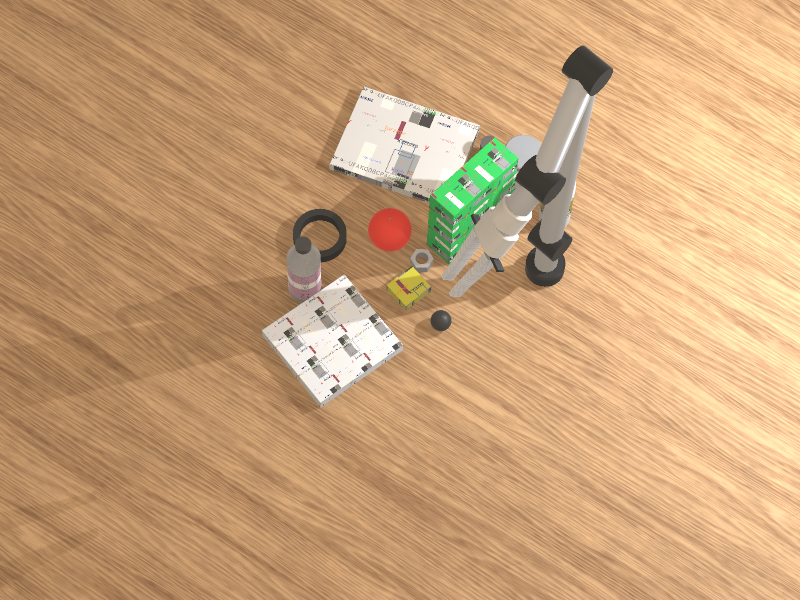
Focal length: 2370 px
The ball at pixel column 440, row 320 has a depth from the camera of 4.42 meters.
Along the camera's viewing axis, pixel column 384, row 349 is 4.41 meters out.
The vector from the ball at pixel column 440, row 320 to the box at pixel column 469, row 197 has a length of 0.25 meters.
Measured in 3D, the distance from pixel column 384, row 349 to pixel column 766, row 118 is 0.91 meters.
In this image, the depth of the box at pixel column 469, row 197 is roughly 4.34 meters.
